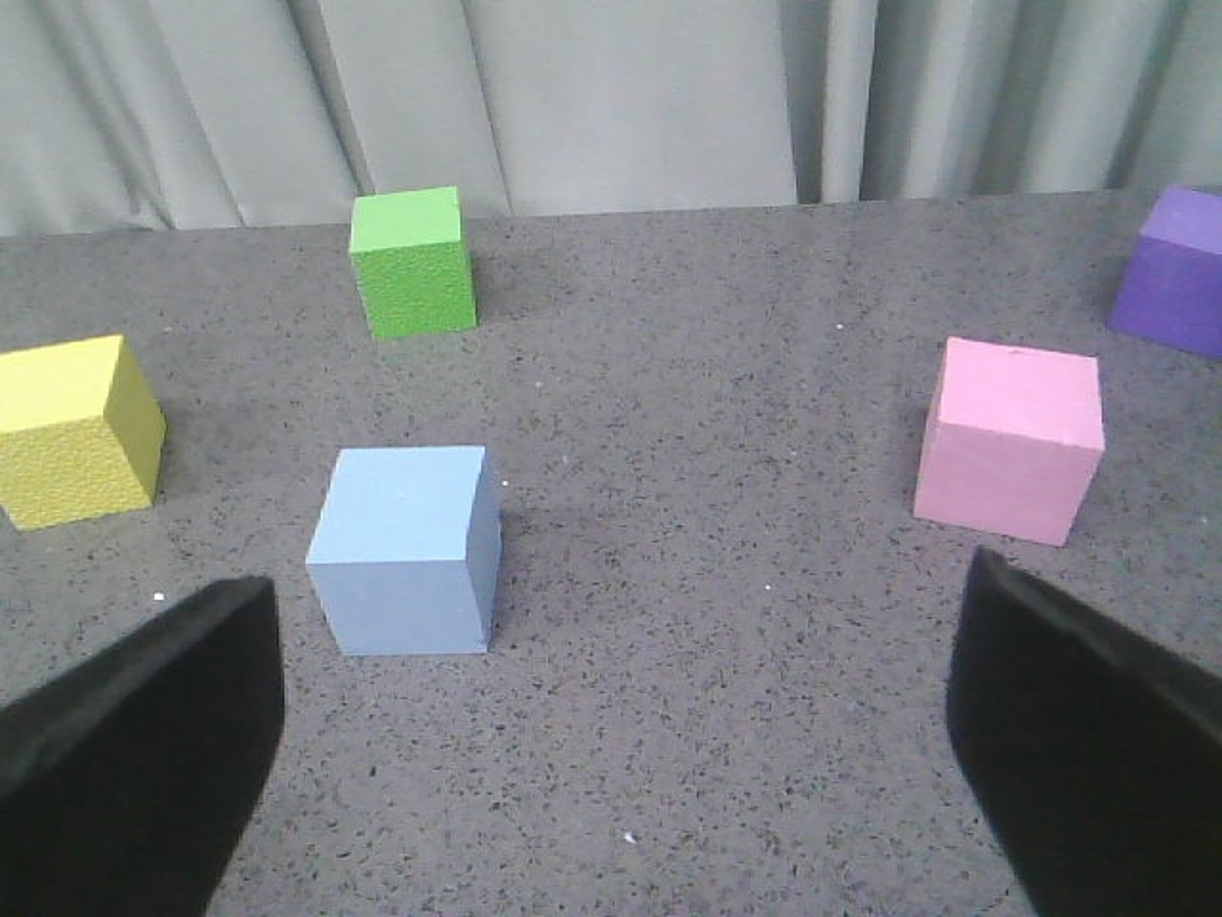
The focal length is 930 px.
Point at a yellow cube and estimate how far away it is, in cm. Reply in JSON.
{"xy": [83, 421], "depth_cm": 41.4}
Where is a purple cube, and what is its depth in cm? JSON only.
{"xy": [1169, 304], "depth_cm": 49.3}
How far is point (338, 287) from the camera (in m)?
0.592
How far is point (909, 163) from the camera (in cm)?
64.7
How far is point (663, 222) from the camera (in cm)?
63.2
